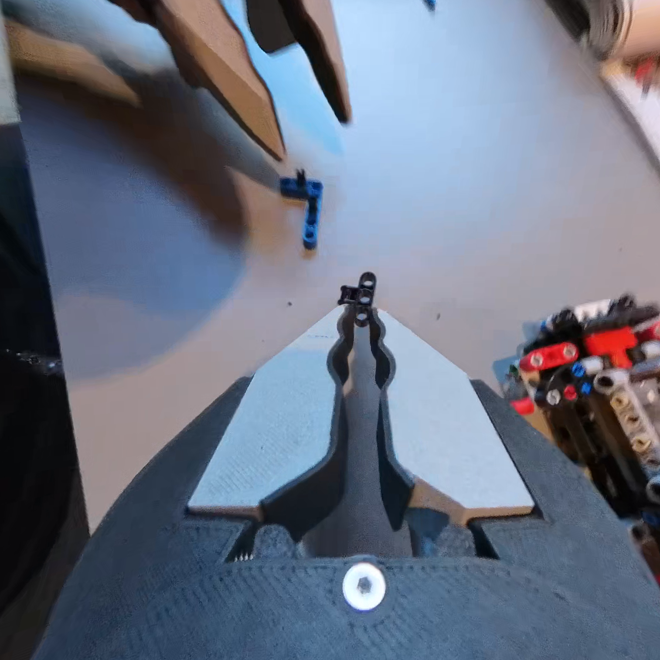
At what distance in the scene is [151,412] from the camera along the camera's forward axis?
0.16 metres

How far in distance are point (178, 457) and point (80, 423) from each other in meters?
0.11

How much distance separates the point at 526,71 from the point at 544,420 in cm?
25.2

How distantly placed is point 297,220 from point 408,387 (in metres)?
0.14

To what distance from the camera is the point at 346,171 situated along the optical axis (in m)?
0.21

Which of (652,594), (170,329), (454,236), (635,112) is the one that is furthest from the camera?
(635,112)

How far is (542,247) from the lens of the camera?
19.4cm

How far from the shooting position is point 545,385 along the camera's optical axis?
0.448 feet

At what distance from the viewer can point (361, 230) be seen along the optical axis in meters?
0.20

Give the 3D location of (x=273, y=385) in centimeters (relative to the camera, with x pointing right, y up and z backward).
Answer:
(-1.4, -1.5, -9.4)

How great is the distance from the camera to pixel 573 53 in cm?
26.0

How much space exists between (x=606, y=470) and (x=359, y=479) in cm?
10.4

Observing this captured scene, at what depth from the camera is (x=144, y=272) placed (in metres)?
0.18

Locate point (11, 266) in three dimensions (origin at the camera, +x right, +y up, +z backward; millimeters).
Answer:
(-205, 41, -254)

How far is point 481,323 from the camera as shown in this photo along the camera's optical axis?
176 mm

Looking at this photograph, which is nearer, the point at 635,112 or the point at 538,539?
the point at 538,539

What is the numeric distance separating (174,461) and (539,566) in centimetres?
7.0

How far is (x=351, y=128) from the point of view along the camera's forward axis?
224 mm

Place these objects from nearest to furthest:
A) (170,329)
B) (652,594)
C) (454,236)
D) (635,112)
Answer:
(652,594) < (170,329) < (454,236) < (635,112)

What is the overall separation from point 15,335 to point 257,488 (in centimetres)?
22.3

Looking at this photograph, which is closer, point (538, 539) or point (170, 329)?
point (538, 539)

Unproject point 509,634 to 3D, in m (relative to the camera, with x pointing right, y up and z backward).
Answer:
(0.023, -0.039, -0.041)

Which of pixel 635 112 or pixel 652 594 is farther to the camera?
pixel 635 112
